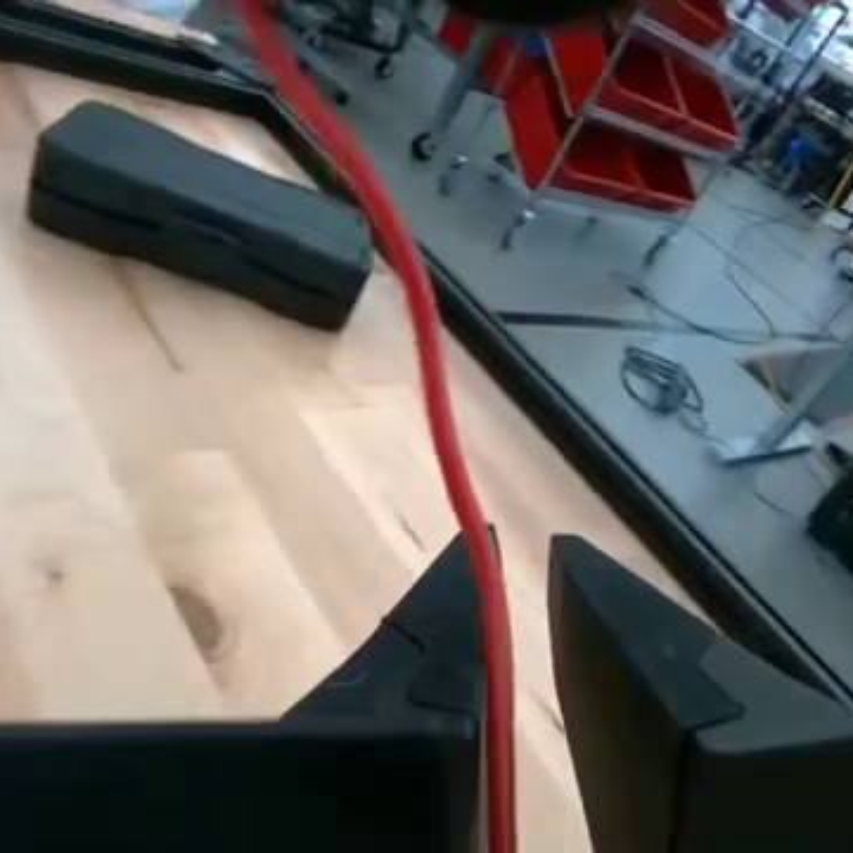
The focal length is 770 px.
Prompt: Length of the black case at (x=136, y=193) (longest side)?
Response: ~15.3 cm

